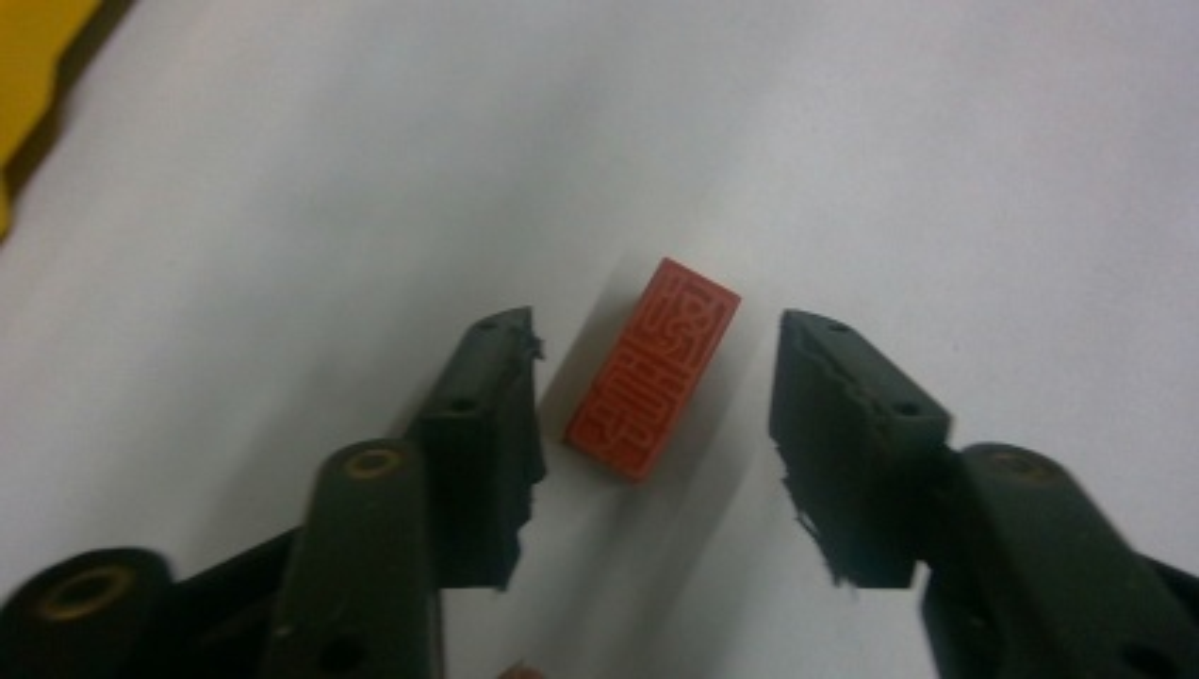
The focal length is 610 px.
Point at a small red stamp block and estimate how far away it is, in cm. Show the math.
Location: (626, 417)
Edge pixels: (603, 459), (703, 279)
Size in the image = sqrt((703 - 603)**2 + (459 - 279)**2) = 206 px
Real size ~ 3.6 cm
Distance = focal length * real size / size in the image = 610 * 3.6 / 206 = 10.7 cm
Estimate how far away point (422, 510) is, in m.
0.06
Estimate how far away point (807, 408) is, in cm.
8.7
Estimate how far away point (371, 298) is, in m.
0.12
